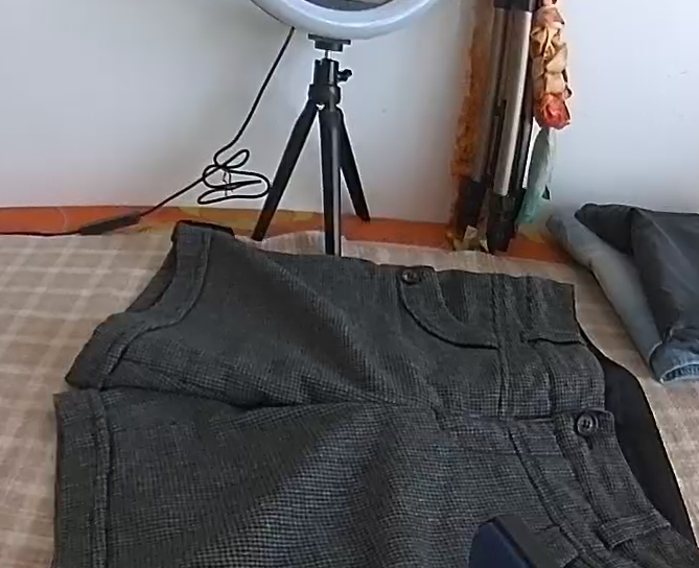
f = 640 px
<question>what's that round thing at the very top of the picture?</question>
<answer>it looks like a ring light, with only its lower part in view.</answer>
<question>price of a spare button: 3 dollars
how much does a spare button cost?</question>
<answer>3 dollars</answer>
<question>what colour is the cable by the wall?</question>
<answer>the cable is black.</answer>
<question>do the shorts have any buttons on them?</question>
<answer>yes, there are buttons on the shorts.</answer>
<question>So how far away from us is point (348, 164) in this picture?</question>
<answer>roughly 69.6 cm</answer>
